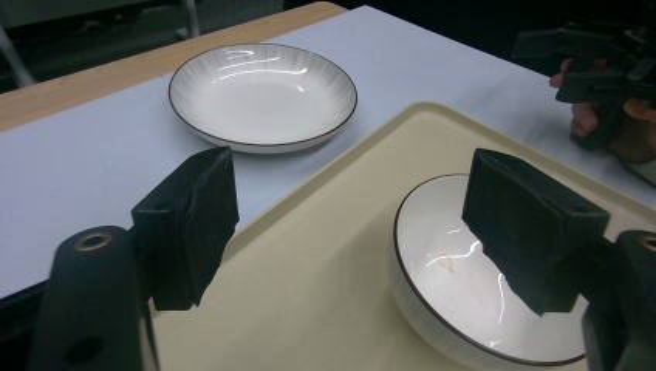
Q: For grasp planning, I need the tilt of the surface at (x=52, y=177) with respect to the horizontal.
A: around 0 deg
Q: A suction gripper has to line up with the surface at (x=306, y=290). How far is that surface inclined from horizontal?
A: around 1 deg
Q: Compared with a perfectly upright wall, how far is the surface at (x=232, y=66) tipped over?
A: around 53 deg
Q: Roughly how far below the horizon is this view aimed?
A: around 47 deg
